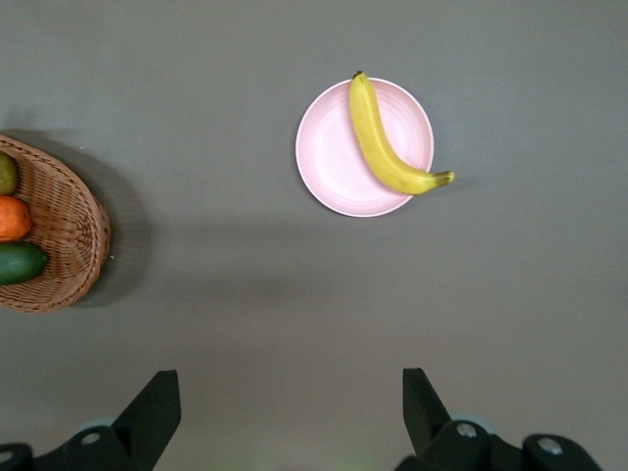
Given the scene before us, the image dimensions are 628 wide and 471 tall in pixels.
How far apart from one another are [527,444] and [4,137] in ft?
2.237

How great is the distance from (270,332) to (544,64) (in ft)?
1.880

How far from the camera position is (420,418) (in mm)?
122

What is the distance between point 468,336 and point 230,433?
0.437 m

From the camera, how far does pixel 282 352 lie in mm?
627

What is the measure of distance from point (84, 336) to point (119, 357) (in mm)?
68

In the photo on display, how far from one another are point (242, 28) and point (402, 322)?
1.662 feet

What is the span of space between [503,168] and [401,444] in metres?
0.483

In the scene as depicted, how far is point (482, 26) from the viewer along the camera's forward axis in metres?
0.531

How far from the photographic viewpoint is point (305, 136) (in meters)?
0.552

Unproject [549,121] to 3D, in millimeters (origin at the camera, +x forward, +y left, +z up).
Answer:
(547, -339, 168)

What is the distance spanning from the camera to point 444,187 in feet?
1.872

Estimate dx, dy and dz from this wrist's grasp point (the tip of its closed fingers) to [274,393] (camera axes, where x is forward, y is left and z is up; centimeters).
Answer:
(47.6, 6.0, -20.6)

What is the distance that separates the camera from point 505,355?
0.608 m

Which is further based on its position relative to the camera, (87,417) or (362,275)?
(87,417)

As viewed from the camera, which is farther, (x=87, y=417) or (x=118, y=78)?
(x=87, y=417)

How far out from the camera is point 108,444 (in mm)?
100

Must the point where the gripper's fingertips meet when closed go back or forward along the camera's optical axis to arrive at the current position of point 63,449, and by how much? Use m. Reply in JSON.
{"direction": "back", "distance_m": 0.064}

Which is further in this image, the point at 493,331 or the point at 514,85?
the point at 493,331

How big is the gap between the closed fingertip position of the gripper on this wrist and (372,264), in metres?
0.443

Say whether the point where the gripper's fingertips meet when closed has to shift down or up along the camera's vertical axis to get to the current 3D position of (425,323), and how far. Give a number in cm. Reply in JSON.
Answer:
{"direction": "down", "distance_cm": 7.8}

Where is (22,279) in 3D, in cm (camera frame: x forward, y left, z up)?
(55.4, 43.3, -6.2)

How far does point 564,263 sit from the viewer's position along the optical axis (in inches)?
22.79

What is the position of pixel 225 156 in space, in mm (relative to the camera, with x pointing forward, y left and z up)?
(580, 139, 123)

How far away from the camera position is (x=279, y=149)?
574 millimetres
